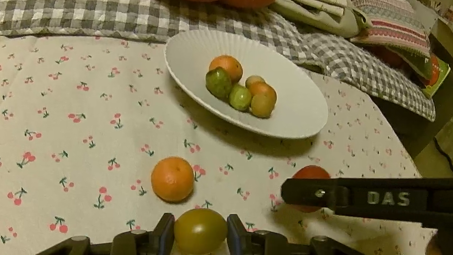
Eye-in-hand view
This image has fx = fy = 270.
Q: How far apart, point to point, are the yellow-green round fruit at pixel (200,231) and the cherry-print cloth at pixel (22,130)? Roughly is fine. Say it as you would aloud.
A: Nineteen centimetres.
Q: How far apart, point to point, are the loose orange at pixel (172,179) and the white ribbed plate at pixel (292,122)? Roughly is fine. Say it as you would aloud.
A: Seventeen centimetres.
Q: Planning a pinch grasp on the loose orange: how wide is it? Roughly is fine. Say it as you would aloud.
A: Three centimetres.
